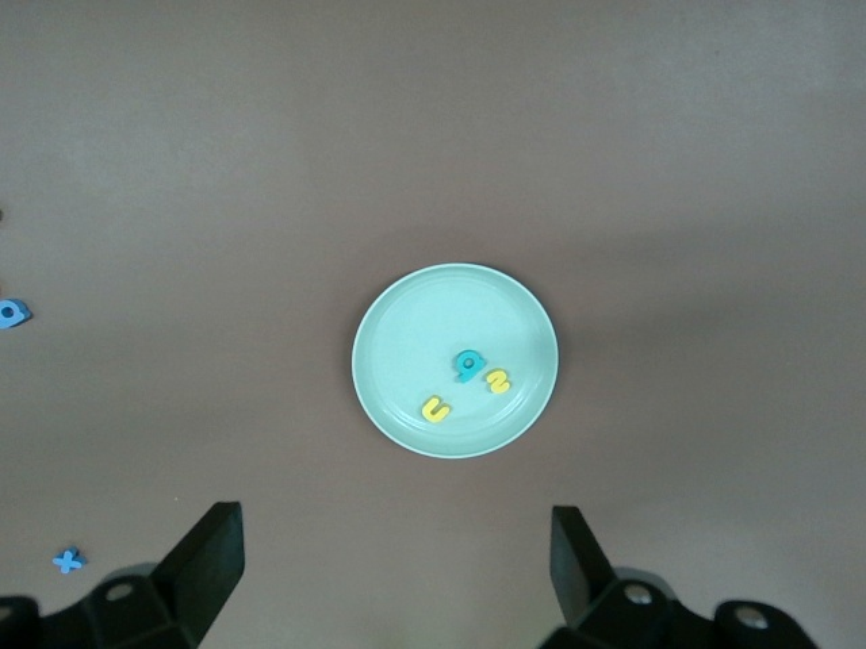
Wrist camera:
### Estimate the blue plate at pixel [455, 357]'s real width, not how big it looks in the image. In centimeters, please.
approximately 19.7 centimeters

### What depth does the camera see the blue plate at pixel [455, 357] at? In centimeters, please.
approximately 52.3 centimeters

